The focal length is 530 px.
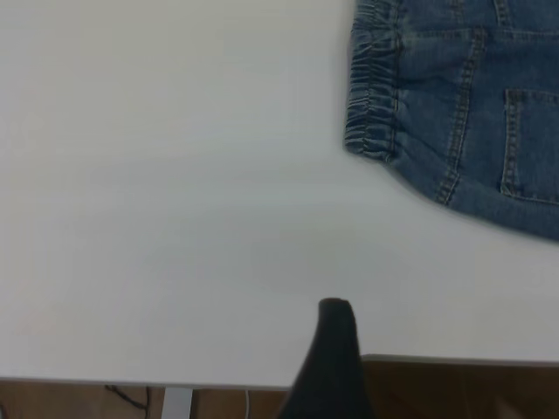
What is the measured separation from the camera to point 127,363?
365 millimetres

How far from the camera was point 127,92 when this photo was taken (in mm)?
502

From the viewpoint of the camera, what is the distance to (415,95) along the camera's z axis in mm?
466

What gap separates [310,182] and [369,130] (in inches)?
2.67

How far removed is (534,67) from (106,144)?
386mm

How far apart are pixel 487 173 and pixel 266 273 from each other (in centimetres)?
19.7

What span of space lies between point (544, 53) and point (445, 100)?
108 millimetres

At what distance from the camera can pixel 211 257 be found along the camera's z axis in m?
0.41

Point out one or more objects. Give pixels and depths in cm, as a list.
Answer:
- bare table (174, 219): 42.7 cm
- waistband (373, 96): 46.4 cm

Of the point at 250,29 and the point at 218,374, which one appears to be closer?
the point at 218,374

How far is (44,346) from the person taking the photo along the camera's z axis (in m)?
0.37

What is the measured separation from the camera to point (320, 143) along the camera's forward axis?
466 millimetres

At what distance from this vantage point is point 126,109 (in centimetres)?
49.1

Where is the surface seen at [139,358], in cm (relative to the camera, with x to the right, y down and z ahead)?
(-9.9, 9.7, 36.7)

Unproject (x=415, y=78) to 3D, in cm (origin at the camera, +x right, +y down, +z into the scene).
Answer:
(11.4, -12.0, 47.1)

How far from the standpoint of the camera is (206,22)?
1.807 feet
